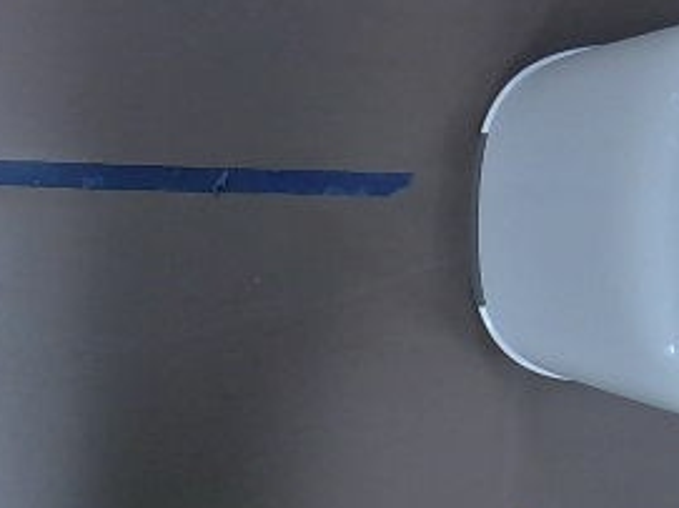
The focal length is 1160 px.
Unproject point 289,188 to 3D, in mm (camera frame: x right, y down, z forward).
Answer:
(-21, -27, 485)

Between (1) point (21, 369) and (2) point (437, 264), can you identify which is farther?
(2) point (437, 264)

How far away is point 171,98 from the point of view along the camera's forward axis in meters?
0.47

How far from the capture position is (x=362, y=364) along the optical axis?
49.5 cm

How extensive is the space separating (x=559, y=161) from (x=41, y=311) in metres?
0.21

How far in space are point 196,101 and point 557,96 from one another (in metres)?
0.14

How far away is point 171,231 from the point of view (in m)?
0.48

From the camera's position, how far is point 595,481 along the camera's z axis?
0.52 m

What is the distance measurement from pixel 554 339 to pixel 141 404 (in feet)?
0.55

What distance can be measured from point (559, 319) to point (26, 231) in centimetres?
21.1

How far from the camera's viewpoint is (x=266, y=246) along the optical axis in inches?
19.07

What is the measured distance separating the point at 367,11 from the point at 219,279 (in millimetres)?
124

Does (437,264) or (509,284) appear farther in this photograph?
(437,264)

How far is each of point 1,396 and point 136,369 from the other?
57 millimetres

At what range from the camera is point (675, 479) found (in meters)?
0.53

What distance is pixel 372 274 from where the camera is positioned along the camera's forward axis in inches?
19.47

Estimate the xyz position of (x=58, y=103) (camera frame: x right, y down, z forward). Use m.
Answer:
(-0.112, -0.060, 0.464)

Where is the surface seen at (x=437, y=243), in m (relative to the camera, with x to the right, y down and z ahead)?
(0.041, -0.004, 0.500)

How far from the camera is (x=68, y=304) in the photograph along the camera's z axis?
46.8 cm

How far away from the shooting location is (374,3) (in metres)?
0.49
